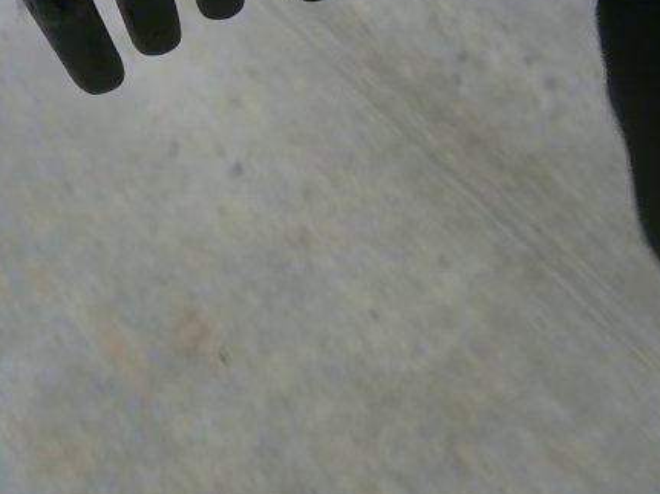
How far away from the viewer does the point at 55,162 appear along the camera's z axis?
1.749ft

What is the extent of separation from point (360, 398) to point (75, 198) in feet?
0.98

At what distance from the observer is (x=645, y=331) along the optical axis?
1.495 ft

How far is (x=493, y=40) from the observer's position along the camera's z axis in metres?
0.52

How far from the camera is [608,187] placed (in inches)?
19.05

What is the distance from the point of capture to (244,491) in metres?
0.45

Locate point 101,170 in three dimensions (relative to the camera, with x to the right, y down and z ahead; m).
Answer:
(-0.201, -0.068, 0.527)

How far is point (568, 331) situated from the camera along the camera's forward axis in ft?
1.51

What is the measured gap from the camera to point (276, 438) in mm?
461

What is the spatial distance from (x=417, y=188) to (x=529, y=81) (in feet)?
0.45

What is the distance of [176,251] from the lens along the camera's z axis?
50.3 centimetres

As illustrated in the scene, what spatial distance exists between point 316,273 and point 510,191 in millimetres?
172

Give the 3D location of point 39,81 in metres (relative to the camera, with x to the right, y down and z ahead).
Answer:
(-0.272, -0.155, 0.555)

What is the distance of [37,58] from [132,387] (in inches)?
12.78

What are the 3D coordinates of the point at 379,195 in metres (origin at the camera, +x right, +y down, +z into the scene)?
(0.041, -0.043, 0.499)

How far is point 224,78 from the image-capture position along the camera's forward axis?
53.7 centimetres

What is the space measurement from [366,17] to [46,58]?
0.30 meters

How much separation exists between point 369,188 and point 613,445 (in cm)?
26.7
